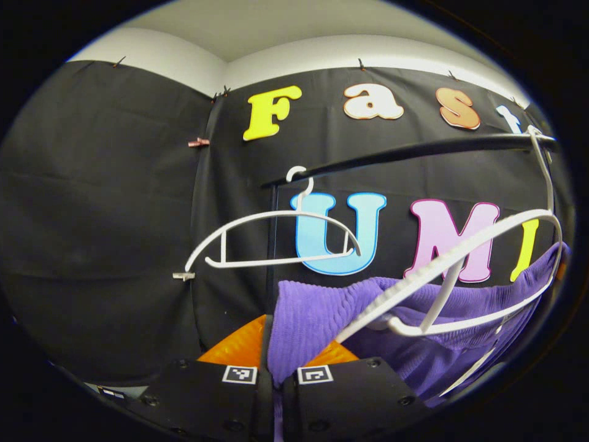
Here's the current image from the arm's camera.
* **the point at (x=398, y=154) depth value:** 185 mm
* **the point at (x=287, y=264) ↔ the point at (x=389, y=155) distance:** 552 mm
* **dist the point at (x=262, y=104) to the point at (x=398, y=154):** 844 mm
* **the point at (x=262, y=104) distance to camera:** 772 mm
